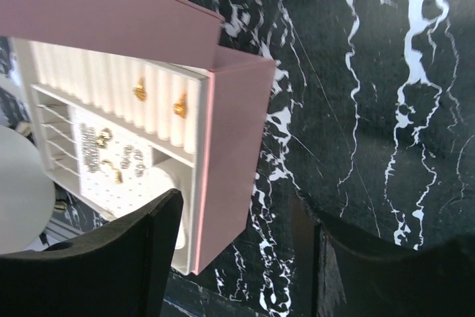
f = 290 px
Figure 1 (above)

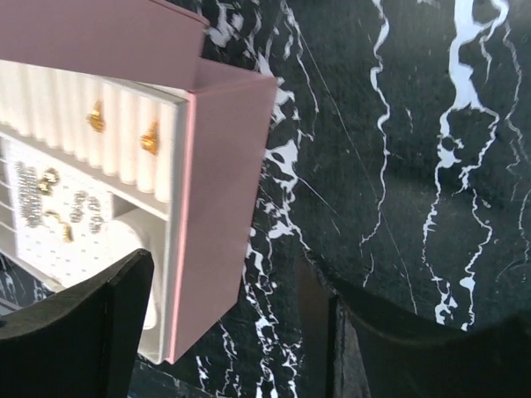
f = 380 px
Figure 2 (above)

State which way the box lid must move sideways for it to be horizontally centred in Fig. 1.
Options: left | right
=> right
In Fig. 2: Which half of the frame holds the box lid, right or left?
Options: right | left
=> left
